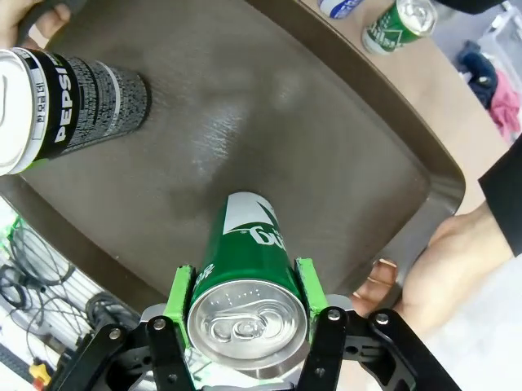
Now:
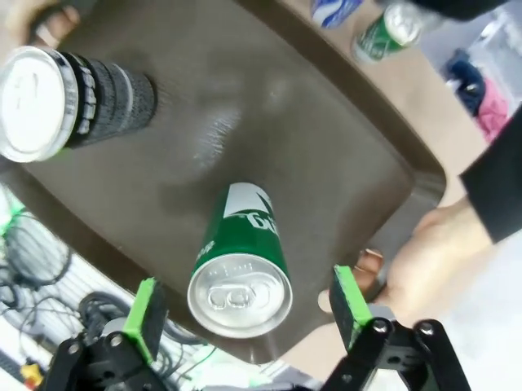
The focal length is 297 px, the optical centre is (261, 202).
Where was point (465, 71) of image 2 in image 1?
[476, 63]
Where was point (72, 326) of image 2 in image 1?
[79, 326]
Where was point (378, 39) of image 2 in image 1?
[390, 28]
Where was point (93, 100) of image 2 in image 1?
[68, 104]
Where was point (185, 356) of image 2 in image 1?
[194, 356]
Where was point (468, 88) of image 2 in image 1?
[480, 80]
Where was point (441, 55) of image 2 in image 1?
[452, 47]
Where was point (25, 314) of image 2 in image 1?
[32, 315]
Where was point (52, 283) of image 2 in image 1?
[59, 284]
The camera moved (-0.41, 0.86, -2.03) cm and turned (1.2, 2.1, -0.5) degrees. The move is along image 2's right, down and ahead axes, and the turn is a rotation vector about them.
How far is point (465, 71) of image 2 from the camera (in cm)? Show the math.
In image 1: (476, 63)
Lens distortion: too large to triangulate
Estimated depth: about 105.6 cm
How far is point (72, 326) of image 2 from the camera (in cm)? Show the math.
In image 1: (79, 326)
Lens distortion: too large to triangulate
Estimated depth: about 68.6 cm
